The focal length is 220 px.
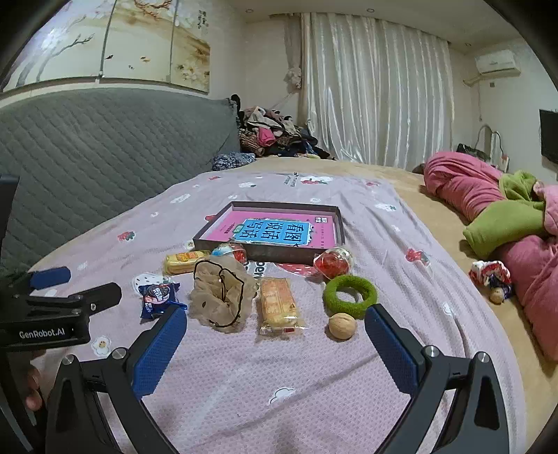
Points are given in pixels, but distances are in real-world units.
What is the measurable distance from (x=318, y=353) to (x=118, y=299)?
20.8 centimetres

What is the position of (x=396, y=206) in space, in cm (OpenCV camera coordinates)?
(40.5, -12.8, 63.8)

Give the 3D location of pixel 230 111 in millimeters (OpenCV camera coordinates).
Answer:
(-417, -1187, 1622)

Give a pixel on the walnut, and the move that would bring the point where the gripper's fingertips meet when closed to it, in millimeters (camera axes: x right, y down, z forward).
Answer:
[342, 326], offset (76, 59, 102)

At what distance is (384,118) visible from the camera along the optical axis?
2.132 metres

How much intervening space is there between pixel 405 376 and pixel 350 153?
272.6 cm

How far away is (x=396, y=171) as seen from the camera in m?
1.318

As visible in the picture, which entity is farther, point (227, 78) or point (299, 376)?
point (227, 78)

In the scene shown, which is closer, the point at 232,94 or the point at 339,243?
the point at 339,243

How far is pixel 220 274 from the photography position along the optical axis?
0.284 metres

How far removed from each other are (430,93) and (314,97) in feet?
5.472

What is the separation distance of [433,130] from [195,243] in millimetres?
3213

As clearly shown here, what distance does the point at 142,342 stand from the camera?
69 millimetres

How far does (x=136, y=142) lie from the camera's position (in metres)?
0.730

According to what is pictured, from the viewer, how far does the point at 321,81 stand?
2.049m

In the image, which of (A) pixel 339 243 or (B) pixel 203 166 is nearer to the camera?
(A) pixel 339 243

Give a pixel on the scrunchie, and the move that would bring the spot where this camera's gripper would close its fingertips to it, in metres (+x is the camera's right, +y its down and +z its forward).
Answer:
(221, 297), offset (-0.075, 0.035, 0.147)

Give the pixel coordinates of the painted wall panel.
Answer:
[134, 43]

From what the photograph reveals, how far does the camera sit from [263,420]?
146 millimetres

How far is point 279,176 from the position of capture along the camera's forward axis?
3.167ft

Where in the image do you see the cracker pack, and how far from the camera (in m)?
[279, 306], 0.252 m
